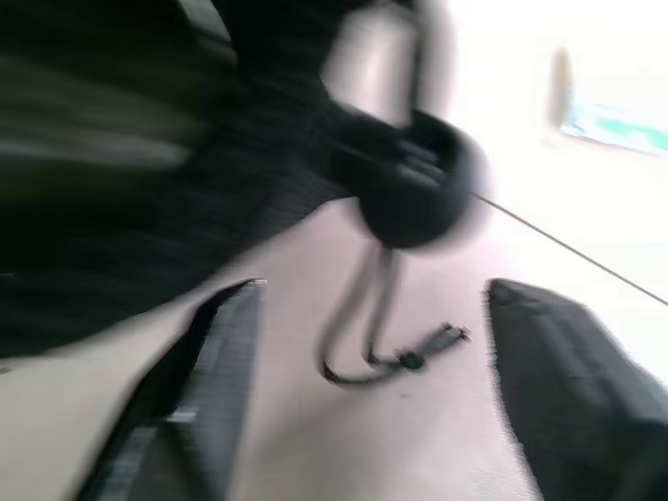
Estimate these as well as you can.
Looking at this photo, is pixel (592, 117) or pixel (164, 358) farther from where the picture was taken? Looks like pixel (592, 117).
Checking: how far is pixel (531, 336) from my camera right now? 7.4cm, roughly.
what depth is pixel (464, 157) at Pixel (464, 157) sits about 8.7cm away.
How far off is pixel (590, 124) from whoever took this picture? Its depth is about 21.7cm.
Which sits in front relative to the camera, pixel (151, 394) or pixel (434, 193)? Pixel (151, 394) is nearer the lens.
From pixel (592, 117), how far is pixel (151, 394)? About 25.0cm.
